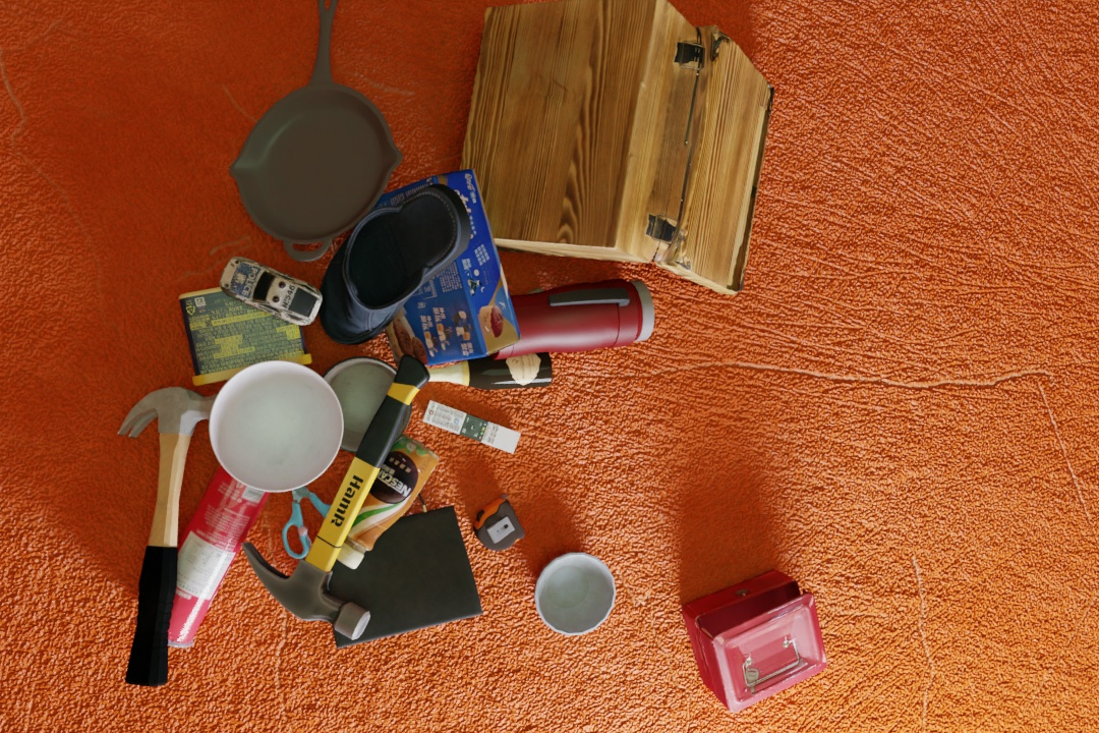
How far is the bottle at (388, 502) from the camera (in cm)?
111.1
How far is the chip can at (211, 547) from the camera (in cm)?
109.4
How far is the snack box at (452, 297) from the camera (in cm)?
107.8
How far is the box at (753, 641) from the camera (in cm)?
122.7
